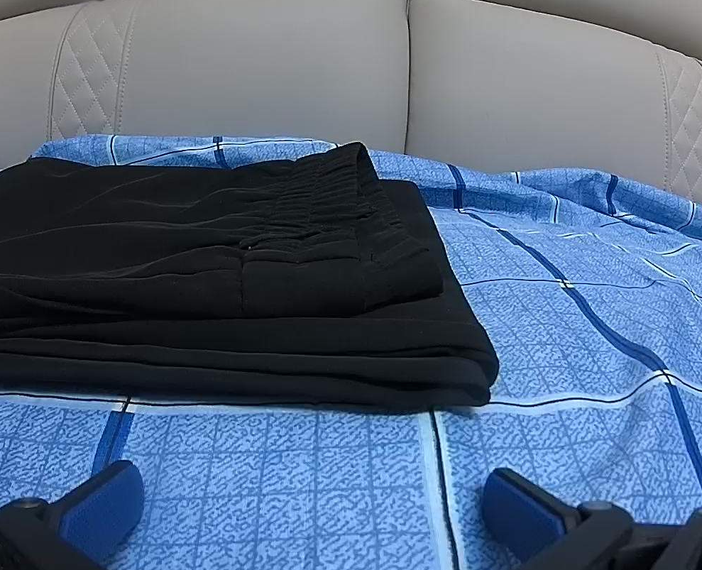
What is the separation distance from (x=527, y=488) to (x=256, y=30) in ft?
1.734

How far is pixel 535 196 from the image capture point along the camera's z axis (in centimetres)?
50.1

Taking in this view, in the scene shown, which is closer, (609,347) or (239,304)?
(239,304)

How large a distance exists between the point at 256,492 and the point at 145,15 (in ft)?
1.776

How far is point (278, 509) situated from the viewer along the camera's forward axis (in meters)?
0.142

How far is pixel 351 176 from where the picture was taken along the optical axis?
0.967 ft

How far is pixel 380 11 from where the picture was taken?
1.773ft

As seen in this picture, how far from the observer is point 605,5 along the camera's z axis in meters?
0.525

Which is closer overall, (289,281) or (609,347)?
(289,281)

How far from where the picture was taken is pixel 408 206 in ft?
1.139

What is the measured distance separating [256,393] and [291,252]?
0.211 ft

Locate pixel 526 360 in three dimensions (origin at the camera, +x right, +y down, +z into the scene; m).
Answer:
(0.074, 0.031, 0.214)

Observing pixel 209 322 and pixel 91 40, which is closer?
pixel 209 322

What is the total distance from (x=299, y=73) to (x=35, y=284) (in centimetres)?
40.6

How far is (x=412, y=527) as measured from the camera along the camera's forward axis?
5.46 inches

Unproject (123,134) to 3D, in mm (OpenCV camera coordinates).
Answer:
(-230, -160, 496)

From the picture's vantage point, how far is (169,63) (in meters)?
0.498
